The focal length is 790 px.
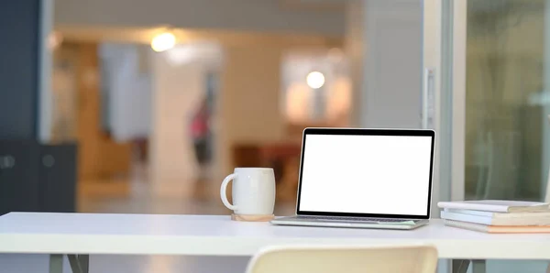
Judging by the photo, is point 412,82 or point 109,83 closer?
point 412,82

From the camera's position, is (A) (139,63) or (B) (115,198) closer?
(B) (115,198)

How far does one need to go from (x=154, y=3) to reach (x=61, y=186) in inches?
161

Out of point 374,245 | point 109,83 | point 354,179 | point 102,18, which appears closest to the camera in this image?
point 374,245

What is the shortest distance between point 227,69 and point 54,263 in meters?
13.3

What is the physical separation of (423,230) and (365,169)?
11.2 inches

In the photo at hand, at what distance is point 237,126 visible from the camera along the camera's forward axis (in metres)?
15.2

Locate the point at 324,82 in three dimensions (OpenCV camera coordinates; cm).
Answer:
(115, -125, 1856)

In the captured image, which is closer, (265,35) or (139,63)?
(265,35)

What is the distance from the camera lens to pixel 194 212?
8.96 meters

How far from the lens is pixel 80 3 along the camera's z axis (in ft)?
32.4

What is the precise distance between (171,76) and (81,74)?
1.93 meters

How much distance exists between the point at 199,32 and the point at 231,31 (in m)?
0.58

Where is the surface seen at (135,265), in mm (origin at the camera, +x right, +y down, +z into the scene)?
(-882, 812, 5008)

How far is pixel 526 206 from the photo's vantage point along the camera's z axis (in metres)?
2.09

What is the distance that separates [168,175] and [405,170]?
1480 cm

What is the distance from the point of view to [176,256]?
5488 millimetres

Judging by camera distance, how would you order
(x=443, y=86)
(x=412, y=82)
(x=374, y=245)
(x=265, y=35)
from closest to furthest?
(x=374, y=245) → (x=443, y=86) → (x=412, y=82) → (x=265, y=35)

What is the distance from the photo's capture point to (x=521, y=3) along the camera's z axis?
3947 mm

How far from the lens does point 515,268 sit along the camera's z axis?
3.91 m

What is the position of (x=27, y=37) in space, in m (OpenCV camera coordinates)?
(-2.08, -0.84, 6.67)

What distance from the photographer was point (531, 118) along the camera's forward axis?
400 centimetres

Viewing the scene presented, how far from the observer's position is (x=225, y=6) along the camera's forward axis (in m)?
10.2
